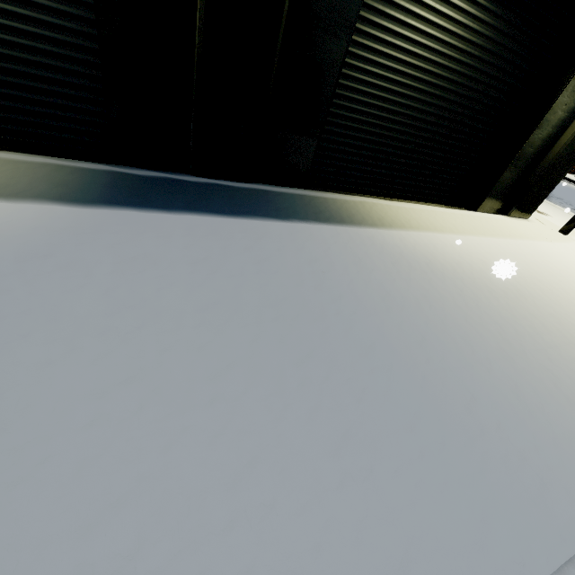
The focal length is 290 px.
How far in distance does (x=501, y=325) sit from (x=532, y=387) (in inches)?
34.4

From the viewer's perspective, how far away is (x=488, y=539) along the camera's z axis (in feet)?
5.34

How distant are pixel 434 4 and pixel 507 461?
236 inches

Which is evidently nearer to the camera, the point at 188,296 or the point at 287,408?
the point at 287,408

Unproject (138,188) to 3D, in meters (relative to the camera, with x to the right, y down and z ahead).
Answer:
(-1.87, -1.25, 3.62)

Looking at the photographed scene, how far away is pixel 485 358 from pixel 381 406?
4.82 feet

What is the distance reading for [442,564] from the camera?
1484 mm

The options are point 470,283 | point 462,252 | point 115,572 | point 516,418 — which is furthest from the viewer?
point 462,252

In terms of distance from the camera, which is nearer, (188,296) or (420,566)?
(420,566)

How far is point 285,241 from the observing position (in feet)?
11.8

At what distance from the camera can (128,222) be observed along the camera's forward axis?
3018mm

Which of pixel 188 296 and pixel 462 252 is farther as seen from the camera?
pixel 462 252

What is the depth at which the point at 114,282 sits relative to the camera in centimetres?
234

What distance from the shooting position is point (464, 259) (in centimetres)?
463

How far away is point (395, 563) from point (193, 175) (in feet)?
15.3

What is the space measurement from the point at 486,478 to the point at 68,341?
114 inches

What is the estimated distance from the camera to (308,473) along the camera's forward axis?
1.65 metres

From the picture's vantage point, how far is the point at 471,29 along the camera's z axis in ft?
15.5

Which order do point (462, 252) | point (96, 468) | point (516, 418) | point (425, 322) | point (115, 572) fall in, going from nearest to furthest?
point (115, 572), point (96, 468), point (516, 418), point (425, 322), point (462, 252)

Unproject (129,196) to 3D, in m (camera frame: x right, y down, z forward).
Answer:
(-1.88, -1.09, 3.44)

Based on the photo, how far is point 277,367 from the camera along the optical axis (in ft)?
6.98

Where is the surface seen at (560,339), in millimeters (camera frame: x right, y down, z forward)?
(3344, 633, 3525)

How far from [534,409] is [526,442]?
43 centimetres
